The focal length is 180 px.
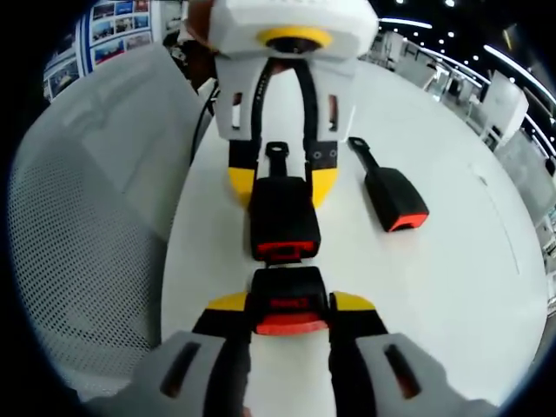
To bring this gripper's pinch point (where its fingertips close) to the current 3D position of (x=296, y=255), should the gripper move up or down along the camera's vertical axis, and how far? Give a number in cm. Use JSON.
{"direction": "up", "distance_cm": 3.1}

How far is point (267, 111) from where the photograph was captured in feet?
0.948

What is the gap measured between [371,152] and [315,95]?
16.8 centimetres

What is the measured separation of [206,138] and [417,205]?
281 mm

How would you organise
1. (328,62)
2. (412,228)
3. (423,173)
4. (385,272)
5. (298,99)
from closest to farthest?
(328,62) < (385,272) < (412,228) < (423,173) < (298,99)

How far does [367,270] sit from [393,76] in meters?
1.400

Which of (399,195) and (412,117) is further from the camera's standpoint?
(412,117)

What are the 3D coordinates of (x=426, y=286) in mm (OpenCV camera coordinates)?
(136, 71, 127)

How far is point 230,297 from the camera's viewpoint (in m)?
0.094

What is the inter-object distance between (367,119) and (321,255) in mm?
296

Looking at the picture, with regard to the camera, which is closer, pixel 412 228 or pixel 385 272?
pixel 385 272

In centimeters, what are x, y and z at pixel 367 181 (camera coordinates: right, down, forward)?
(9.1, -3.4, 18.6)

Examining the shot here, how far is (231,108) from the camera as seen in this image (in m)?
0.103

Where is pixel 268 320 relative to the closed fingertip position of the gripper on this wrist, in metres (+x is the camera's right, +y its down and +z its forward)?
(-0.013, 0.002, -0.030)

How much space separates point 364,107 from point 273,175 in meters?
0.318

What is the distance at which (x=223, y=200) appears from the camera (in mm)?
175

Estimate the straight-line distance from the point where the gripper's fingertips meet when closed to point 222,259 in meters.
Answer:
0.061

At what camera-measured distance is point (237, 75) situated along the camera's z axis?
8.7 cm

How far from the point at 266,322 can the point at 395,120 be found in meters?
0.439

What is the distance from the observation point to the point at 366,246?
152 mm

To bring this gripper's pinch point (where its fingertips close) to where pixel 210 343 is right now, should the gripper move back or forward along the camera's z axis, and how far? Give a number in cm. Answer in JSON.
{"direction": "back", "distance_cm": 7.3}

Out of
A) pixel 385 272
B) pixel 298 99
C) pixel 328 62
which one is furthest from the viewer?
pixel 298 99

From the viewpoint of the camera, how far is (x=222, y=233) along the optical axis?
0.508ft

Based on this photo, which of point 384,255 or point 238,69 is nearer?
point 238,69

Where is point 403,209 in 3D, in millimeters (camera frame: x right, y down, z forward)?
(107, -2, 141)

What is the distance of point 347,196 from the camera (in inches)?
7.20

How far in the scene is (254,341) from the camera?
10.6 centimetres
